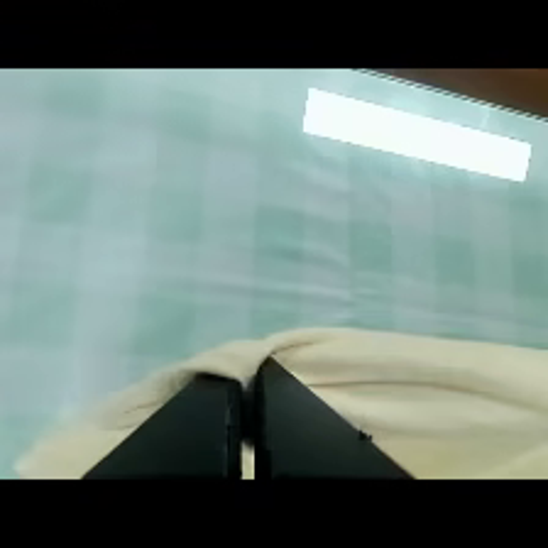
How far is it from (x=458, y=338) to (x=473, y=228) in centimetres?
9.7

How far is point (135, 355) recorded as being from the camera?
367 millimetres

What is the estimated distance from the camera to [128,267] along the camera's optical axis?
38.0 cm

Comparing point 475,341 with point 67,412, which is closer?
point 67,412

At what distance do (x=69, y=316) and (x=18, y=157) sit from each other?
0.354 ft

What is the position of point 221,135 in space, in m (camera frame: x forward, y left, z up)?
(0.426, 0.025, 0.107)

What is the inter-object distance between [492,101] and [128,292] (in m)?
0.375

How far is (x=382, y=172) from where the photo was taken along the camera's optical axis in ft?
1.531

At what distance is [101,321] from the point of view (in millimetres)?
365

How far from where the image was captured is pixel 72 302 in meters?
0.362

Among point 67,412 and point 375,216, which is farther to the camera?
point 375,216

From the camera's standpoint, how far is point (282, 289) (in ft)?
1.353

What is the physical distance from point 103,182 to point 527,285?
35.2cm

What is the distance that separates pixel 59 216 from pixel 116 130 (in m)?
0.073

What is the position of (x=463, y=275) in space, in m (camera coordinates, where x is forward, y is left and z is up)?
(0.472, -0.167, 0.007)

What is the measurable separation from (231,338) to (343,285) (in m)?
0.097

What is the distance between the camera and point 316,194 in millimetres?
441

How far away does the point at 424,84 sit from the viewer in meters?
0.507

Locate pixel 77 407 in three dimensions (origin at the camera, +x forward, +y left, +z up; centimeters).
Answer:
(34.6, 10.5, -7.3)

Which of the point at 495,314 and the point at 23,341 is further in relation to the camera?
the point at 495,314

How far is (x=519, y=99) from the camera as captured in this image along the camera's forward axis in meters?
0.544
